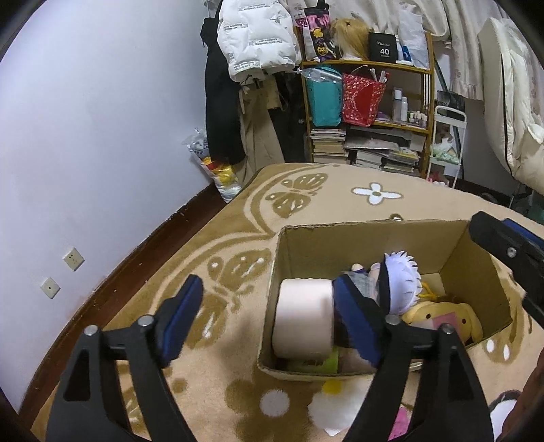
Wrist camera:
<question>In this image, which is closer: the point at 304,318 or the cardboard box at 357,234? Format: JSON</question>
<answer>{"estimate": "point at 304,318"}</answer>
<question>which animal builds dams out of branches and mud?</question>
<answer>The beaver</answer>
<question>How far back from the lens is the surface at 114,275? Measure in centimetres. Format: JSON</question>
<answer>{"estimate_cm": 84.6}</answer>
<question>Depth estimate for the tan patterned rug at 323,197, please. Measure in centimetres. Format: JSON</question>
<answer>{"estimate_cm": 43.7}</answer>
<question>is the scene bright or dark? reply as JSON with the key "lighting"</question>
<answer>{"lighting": "bright"}</answer>
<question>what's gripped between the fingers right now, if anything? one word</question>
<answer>Nothing</answer>
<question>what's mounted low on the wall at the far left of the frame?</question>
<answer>Two wall outlets or sockets</answer>
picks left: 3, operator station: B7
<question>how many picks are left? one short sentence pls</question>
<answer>There are 3 picks left.</answer>
